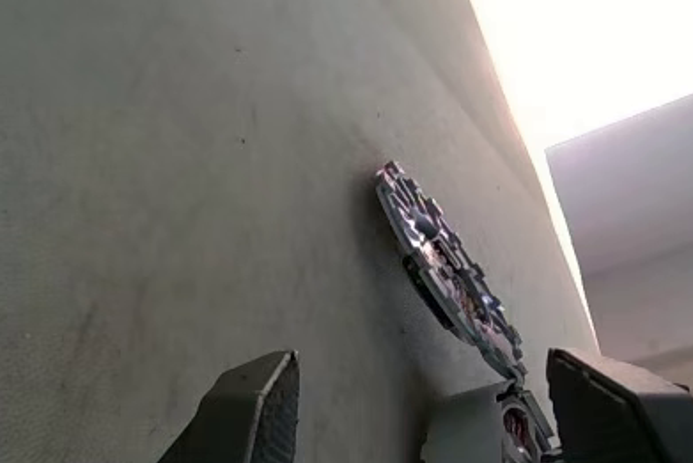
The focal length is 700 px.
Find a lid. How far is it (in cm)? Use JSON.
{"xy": [447, 279], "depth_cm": 24.8}
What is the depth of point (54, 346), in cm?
11.7
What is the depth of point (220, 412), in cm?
8.5
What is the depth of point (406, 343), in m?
0.253
